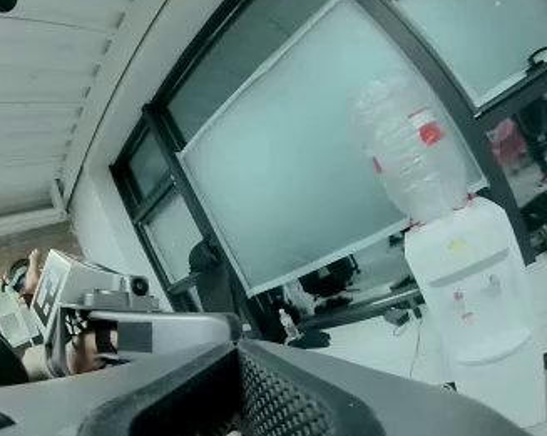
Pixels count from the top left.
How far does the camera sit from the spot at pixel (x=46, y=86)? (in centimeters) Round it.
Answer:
Depth: 141cm.
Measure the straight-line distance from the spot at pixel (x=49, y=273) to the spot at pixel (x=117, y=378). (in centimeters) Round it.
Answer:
Roughly 18cm.
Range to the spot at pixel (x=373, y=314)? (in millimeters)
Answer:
1398mm, roughly.
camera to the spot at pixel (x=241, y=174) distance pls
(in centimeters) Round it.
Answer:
Estimated at 173cm.
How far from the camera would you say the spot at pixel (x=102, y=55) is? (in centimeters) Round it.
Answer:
Close to 155cm.
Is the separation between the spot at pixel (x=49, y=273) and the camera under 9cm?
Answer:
no
